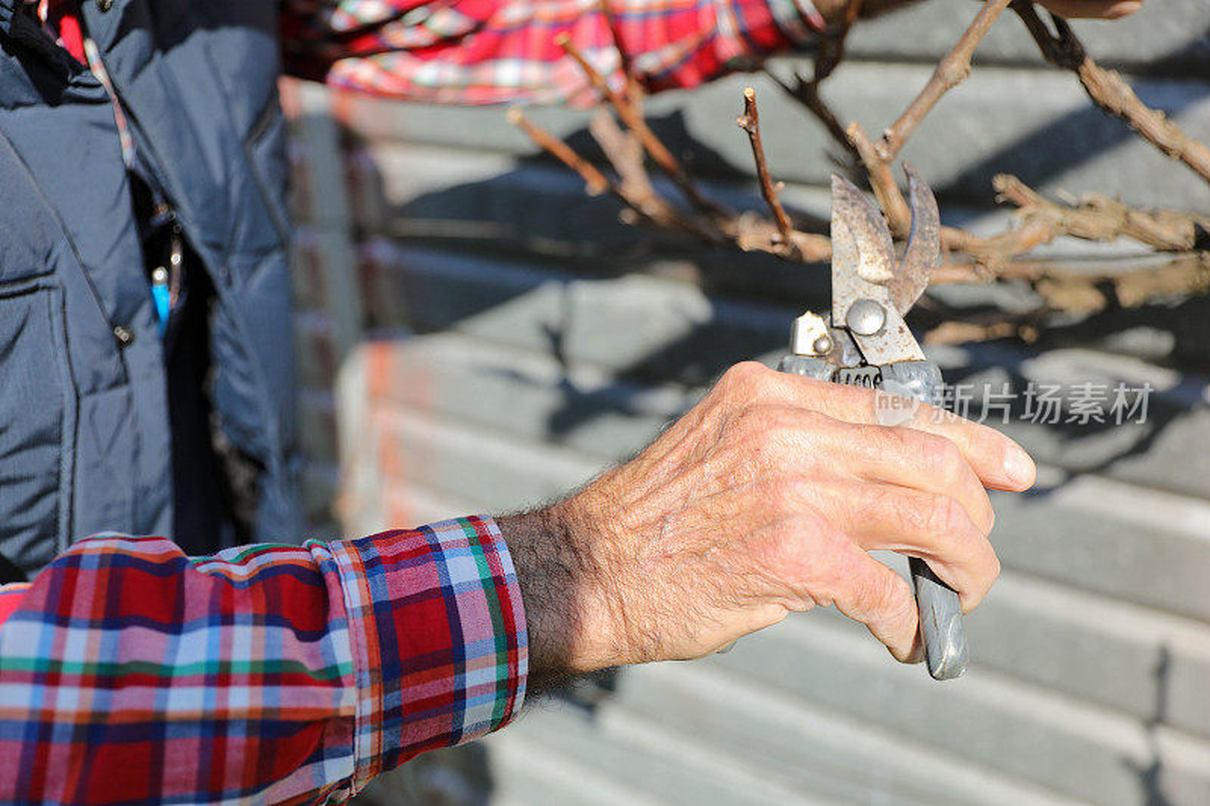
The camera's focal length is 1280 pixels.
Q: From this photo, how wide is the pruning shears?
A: Somewhere near 5.7 centimetres.
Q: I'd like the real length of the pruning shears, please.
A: About 20.0 centimetres, I think.
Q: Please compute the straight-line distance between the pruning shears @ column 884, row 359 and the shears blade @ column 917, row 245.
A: Roughly 4.8 centimetres.
